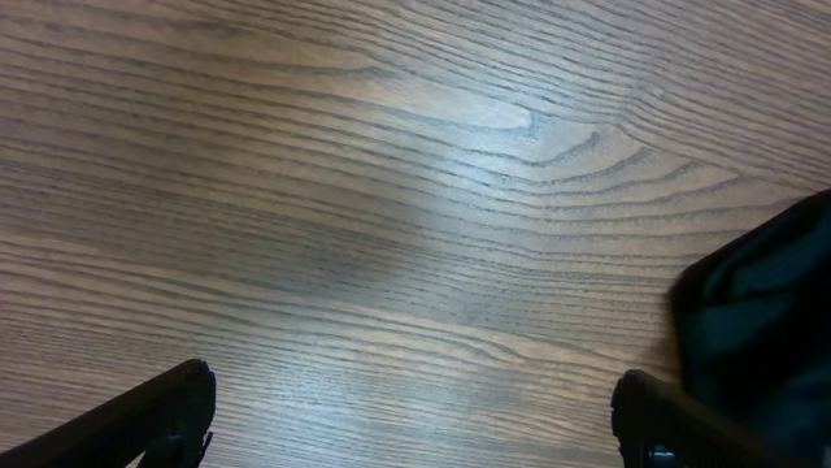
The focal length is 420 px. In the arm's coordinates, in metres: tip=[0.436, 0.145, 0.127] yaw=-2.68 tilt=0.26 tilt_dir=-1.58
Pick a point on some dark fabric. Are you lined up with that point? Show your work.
Dark fabric: pixel (751, 294)
Where the gripper would land: (384, 242)
Error right in the picture ~ 0.215 m
Error up in the picture ~ -0.032 m
Picture right, in the arm's axes = (cos(yaw), sin(yaw)) = (cos(-2.68), sin(-2.68)) = (-0.895, -0.445)
Picture up, in the arm's axes = (-sin(yaw), cos(yaw)) = (0.445, -0.895)
Move = error right * picture right + error up * picture up = 0.215 * (-0.895, -0.445) + (-0.032) * (0.445, -0.895) = (-0.207, -0.067) m
New position = tip + move = (0.436, 0.145) + (-0.207, -0.067) = (0.229, 0.078) m
Length of the move = sqrt((-0.207)**2 + (-0.067)**2) = 0.218 m
Lined up (within 0.02 m)? 0.218 >= 0.02, so no
